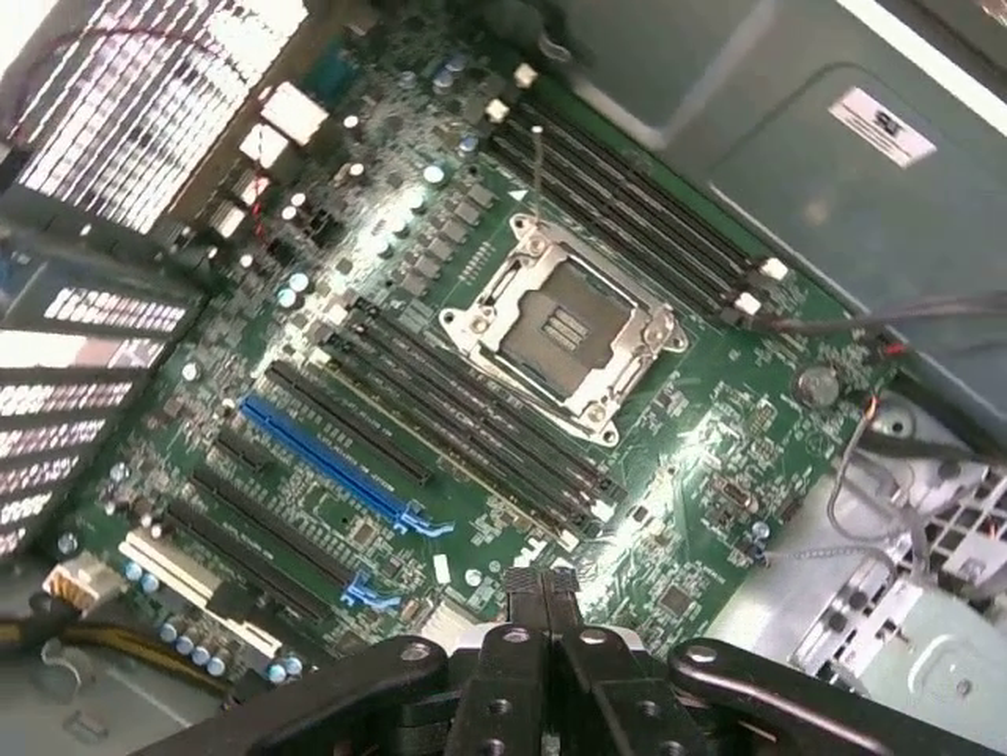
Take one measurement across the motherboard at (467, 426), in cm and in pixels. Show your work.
Physical size ≈ 29.0 cm
Edge pixels: (215, 270), (731, 591)
Size in the image = √((731 − 215)² + (591 − 270)²) = 608 px
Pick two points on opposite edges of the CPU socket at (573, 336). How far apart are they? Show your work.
Physical size ≈ 8.3 cm
Edge pixels: (493, 278), (637, 382)
Size in the image = √((637 − 493)² + (382 − 278)²) = 178 px
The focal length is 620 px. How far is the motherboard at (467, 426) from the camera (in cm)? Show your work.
Distance from the camera = focal length × physical size / size in the image = 620 × 29.0 / 608 = 29.6 cm
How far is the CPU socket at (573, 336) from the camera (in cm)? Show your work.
Distance from the camera = focal length × physical size / size in the image = 620 × 8.3 / 178 = 28.9 cm
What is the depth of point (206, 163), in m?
0.253
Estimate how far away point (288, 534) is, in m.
0.290
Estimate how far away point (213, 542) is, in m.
0.283
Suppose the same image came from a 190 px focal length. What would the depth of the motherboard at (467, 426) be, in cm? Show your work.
Distance from the camera = focal length × physical size / size in the image = 190 × 29.0 / 608 = 9.1 cm
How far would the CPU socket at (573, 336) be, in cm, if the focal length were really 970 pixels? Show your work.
Distance from the camera = focal length × physical size / size in the image = 970 × 8.3 / 178 = 45.2 cm
